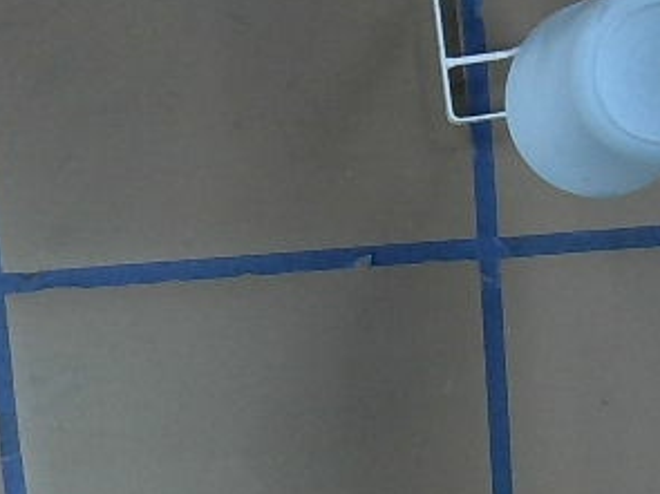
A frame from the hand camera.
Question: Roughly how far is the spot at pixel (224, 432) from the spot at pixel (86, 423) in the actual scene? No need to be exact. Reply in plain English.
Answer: approx 7 cm

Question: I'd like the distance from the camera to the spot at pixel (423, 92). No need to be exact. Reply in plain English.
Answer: The camera is 50 cm from the spot at pixel (423, 92).

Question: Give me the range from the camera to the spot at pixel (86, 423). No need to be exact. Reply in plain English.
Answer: The camera is 51 cm from the spot at pixel (86, 423).

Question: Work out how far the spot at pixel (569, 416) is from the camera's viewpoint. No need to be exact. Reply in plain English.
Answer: I'd say 50 cm.

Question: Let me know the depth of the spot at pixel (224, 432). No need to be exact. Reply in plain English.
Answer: The camera is 50 cm from the spot at pixel (224, 432).

